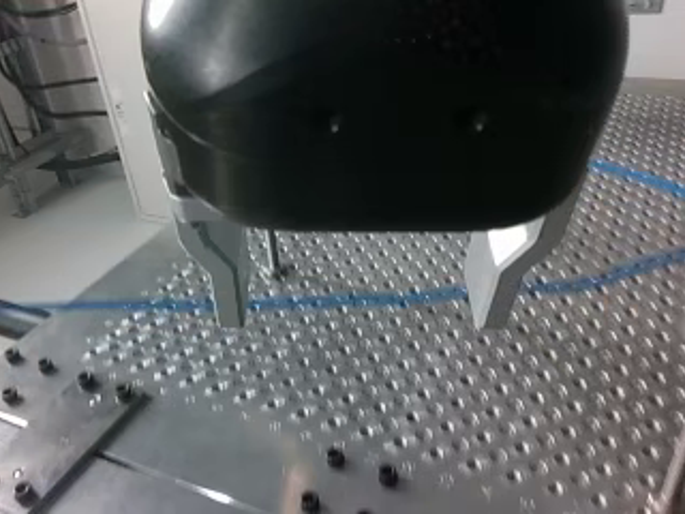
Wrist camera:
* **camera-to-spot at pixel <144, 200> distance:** 2.00 meters
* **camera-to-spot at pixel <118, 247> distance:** 1.95 meters
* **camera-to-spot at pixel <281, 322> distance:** 0.45 meters
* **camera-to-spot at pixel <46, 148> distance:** 2.16 meters
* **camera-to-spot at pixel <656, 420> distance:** 0.36 meters
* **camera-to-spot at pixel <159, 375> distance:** 0.42 meters
